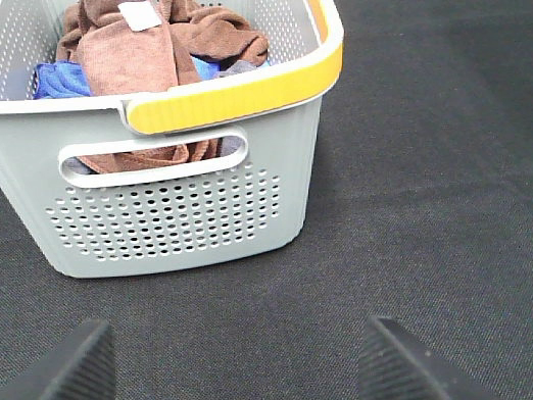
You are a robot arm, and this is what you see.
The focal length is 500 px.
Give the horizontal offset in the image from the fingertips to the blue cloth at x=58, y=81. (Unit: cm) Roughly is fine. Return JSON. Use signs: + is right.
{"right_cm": -16}

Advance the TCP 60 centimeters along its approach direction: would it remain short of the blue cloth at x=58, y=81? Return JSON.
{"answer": false}

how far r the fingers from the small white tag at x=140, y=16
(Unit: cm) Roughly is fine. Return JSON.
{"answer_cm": 43}

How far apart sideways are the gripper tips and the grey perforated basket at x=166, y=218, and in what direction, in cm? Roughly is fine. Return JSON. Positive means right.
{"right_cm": -5}

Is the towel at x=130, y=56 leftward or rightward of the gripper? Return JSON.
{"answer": "left"}

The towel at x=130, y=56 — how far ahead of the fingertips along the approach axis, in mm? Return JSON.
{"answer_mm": 383}

